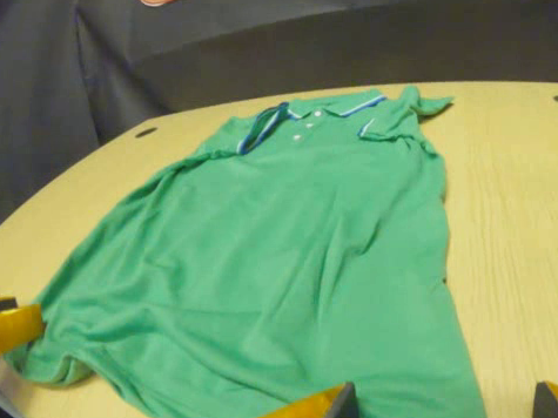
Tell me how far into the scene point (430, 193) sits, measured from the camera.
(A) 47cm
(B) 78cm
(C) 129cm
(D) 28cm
D
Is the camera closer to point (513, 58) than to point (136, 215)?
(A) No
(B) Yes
A
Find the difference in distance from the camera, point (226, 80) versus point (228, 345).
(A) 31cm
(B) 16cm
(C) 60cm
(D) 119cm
C
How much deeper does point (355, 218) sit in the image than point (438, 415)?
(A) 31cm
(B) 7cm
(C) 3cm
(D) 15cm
D
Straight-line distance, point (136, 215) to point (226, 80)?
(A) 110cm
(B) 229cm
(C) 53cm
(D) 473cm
C
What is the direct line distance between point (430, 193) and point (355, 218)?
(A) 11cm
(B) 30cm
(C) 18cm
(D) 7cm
D
